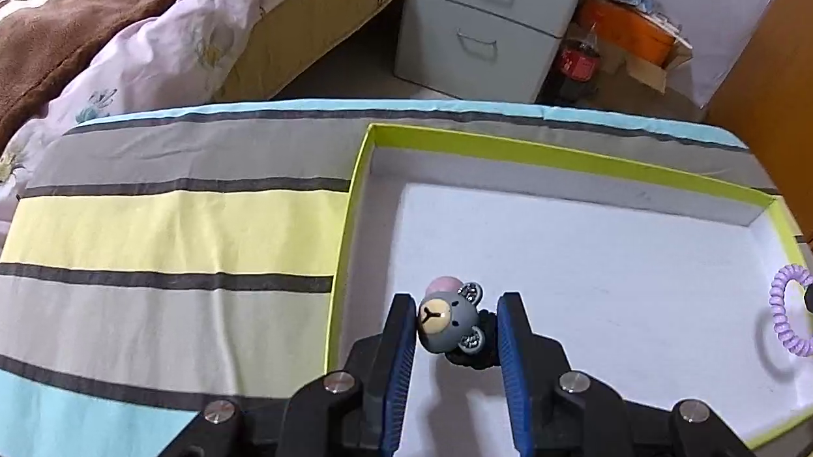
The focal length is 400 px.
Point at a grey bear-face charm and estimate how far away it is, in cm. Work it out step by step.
Pixel: (447, 317)
Endpoints: (448, 291), (452, 350)
Apparent span = sqrt((452 - 448)^2 + (350 - 291)^2) = 59 px
Real span ≈ 1.8 cm
Distance from the camera = focal length * real span / apparent span = 400 * 1.8 / 59 = 12.2 cm
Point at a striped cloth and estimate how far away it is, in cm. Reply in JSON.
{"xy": [165, 278], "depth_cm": 14.0}
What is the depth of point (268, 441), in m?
0.064
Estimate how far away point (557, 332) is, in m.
0.166
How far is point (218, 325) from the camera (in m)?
0.136
